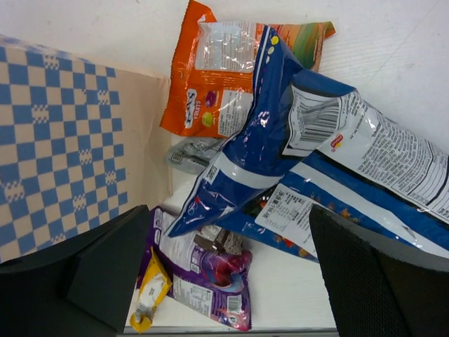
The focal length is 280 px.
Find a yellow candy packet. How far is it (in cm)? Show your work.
Location: (156, 282)
Opposite edges: (139, 288), (165, 296)
Size in pixels = sqrt((165 - 139)^2 + (296 - 288)^2) = 27 px
True size ≈ 3.5 cm
Distance = focal length * true size / size in pixels = 280 * 3.5 / 27 = 36.3 cm
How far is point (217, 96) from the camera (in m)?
0.28
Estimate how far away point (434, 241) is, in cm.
22.4
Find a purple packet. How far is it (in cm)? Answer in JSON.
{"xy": [209, 280], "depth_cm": 33.7}
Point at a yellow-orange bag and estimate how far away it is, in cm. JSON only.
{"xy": [214, 59], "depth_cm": 27.3}
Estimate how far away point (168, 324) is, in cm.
41.8
